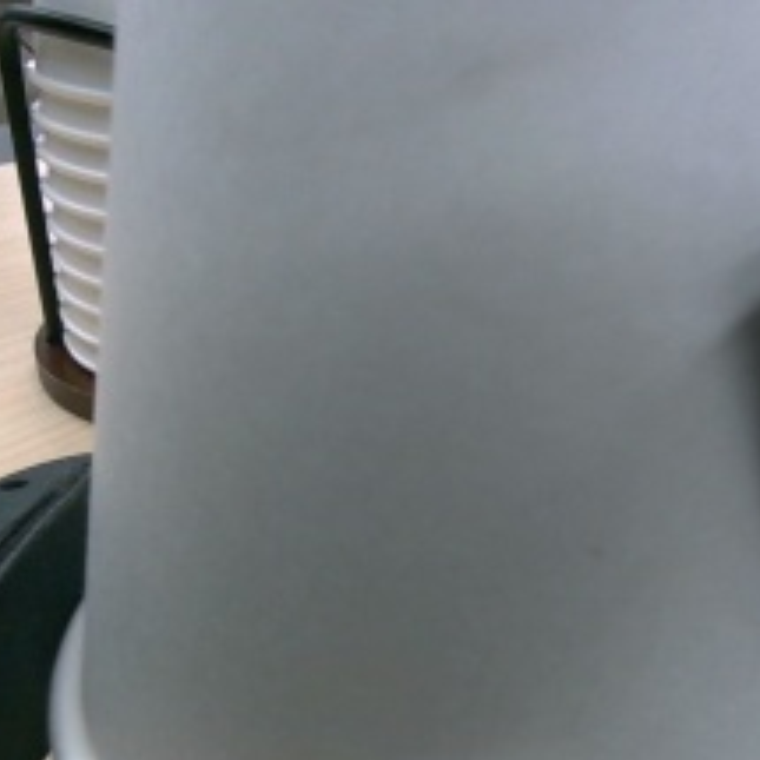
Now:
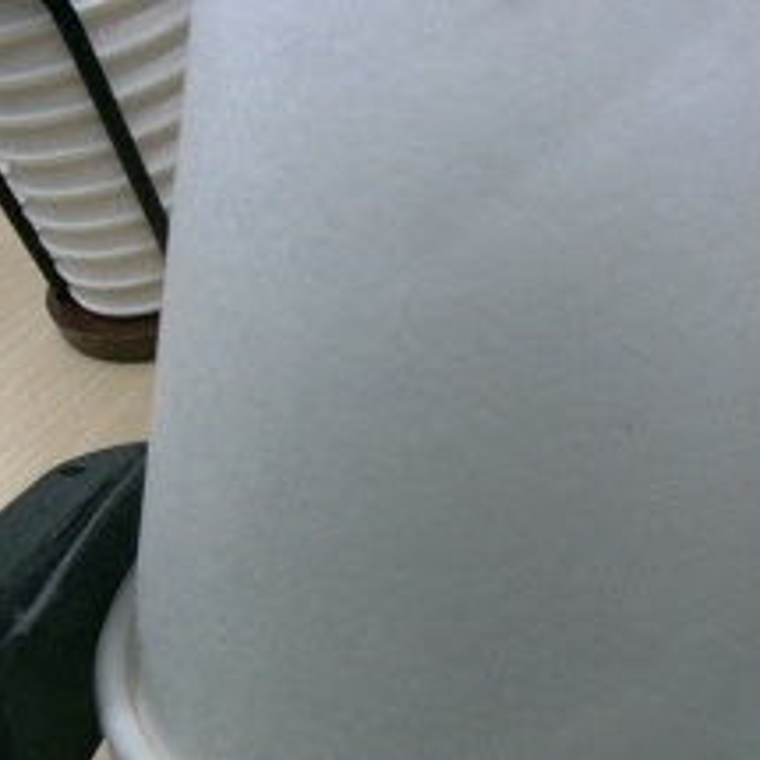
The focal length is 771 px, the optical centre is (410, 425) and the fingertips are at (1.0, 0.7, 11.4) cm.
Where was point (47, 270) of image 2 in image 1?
[50, 310]
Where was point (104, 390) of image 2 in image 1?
[65, 442]
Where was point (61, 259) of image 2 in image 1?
[67, 305]
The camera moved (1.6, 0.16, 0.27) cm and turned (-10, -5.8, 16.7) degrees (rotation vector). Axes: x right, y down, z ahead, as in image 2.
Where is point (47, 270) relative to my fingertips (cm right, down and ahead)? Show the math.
Match in image 1: (50, 310)
Lens distortion: small
Without the rotation = (50, 310) rotated by (10, 5.8, -16.7) degrees = (95, 275)
Disparity in x = 95 - 47 = 48 px
Pixels from centre = 95 - 410 = -315 px
Depth = (focal length * move right - pixels from centre * move ahead) / disparity = (771 * 1.6 - (-315) * 0.27) / 48 = (1233.6 - (-85.05)) / 48 = 1318.65 / 48 = 27.5 cm
Right of the camera: about -13.1 cm
Down from the camera: about -5.6 cm
From the fingertips = (right, down, depth) - fingertips = (-13.1, -5.6, 27.5) - (1.0, 0.7, 11.4) = (-14.1, -6.3, 16.1) cm
Would the fingertips close on that exact spot? no
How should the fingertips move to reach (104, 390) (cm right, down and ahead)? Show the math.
Match in image 1: (65, 442)
Lens distortion: small
Without the rotation = (65, 442) rotated by (10, 5.8, -16.7) degrees = (153, 395)
Disparity in x = 153 - 104 = 49 px
Pixels from centre = 153 - 410 = -257 px
Depth = (focal length * move right - pixels from centre * move ahead) / disparity = (771 * 1.6 - (-257) * 0.27) / 49 = (1233.6 - (-69.39)) / 49 = 1302.99 / 49 = 26.6 cm
Right of the camera = (x - centre x) * depth / focal length = (104 - 410) * 26.6 / 771 = -10.6 cm
Down from the camera = (y - centre y) * depth / focal length = (390 - 425) * 26.6 / 771 = -1.2 cm
From the fingertips = (right, down, depth) - fingertips = (-10.6, -1.2, 26.6) - (1.0, 0.7, 11.4) = (-11.6, -1.9, 15.2) cm
Would the fingertips close on that exact spot? no
